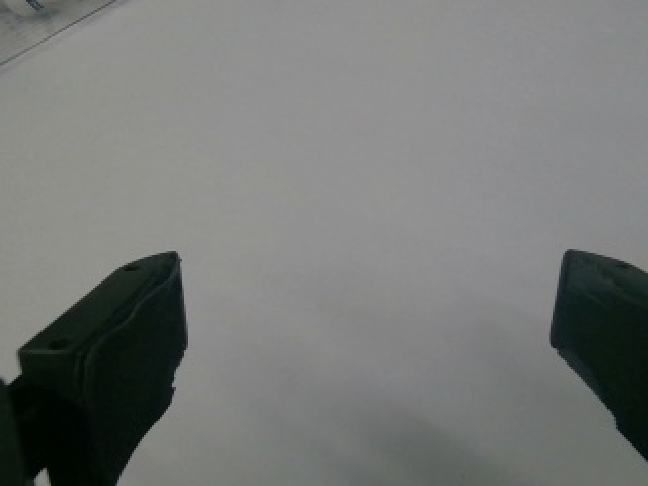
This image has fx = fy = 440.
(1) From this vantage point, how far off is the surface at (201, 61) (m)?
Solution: about 0.295 metres
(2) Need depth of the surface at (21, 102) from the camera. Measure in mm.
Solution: about 291 millimetres
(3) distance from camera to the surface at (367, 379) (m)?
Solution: about 0.142 metres
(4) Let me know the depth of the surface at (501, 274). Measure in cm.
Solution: about 16.1 centimetres
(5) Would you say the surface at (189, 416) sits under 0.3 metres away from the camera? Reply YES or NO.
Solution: YES
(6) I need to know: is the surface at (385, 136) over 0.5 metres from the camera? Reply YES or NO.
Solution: NO
